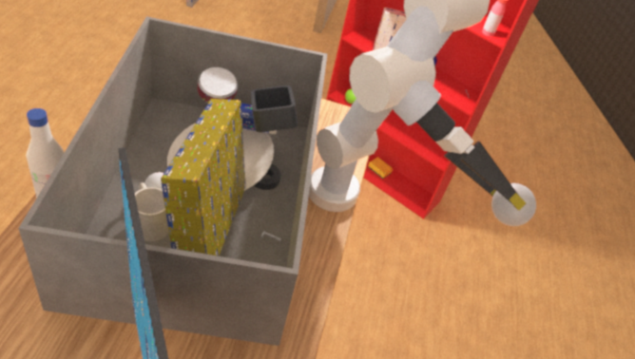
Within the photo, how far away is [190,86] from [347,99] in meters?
1.127

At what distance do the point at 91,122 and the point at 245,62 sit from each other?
40.4 cm

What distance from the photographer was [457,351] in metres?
2.018

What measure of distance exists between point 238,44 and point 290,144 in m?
0.264

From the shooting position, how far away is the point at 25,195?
2.174m

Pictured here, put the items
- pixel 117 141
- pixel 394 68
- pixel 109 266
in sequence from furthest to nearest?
1. pixel 117 141
2. pixel 109 266
3. pixel 394 68

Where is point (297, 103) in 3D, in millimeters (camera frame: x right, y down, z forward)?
(-49, -184, 1367)

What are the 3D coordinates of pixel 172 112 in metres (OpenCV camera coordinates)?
(-0.345, -0.160, 1.371)

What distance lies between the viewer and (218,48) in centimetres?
127.9

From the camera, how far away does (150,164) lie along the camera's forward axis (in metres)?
1.244

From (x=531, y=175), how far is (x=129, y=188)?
8.142 feet

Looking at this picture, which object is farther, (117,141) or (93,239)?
(117,141)

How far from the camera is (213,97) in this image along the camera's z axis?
122.6 centimetres

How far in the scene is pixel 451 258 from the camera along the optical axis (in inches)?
90.99

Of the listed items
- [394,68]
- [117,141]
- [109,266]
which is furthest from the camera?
[117,141]

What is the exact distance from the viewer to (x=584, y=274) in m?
2.375

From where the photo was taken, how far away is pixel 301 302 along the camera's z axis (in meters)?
1.074

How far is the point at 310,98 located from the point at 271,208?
30.0cm

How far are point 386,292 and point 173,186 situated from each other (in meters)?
1.428

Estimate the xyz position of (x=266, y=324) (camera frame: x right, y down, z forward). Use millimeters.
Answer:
(-84, 242, 957)

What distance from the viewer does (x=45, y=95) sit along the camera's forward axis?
8.408ft

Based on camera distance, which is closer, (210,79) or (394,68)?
(394,68)
